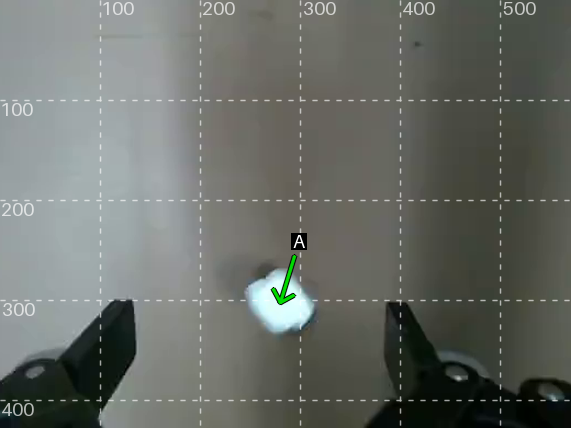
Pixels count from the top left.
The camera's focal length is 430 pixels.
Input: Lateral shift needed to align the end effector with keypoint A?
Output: right 0.3 centimeters
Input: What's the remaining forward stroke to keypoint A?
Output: 13.4 centimeters
